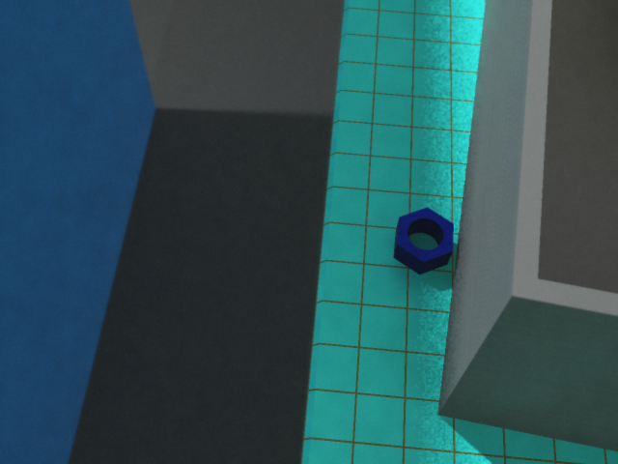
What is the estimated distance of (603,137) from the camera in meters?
0.239

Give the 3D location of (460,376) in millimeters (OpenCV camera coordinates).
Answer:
(35, 33, 170)

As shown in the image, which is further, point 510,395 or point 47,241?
point 47,241

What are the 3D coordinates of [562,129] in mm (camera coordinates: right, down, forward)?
(83, -34, 240)

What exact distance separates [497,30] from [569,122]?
0.043 meters

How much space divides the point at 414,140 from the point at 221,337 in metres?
0.869

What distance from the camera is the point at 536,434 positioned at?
19.3 centimetres

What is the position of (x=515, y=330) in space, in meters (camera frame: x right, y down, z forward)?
(0.040, 0.019, 0.142)

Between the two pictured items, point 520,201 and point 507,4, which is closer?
point 520,201

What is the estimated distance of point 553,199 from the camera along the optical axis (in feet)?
0.743

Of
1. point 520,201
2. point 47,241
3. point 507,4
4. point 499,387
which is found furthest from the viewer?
point 47,241

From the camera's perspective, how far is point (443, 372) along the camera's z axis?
0.653 feet

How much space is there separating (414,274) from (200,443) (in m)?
0.847

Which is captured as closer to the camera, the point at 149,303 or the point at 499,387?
the point at 499,387

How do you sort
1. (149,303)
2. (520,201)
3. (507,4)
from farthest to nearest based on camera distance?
(149,303)
(507,4)
(520,201)

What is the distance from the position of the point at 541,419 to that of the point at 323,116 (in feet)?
3.697

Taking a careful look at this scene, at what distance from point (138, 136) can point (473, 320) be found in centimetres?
108.0

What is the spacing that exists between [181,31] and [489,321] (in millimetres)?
1315

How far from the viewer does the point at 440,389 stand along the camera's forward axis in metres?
0.199

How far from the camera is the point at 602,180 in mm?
231

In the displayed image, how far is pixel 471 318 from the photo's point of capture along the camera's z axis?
0.169 metres

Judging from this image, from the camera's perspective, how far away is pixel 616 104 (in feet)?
0.807

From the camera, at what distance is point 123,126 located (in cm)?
109.5
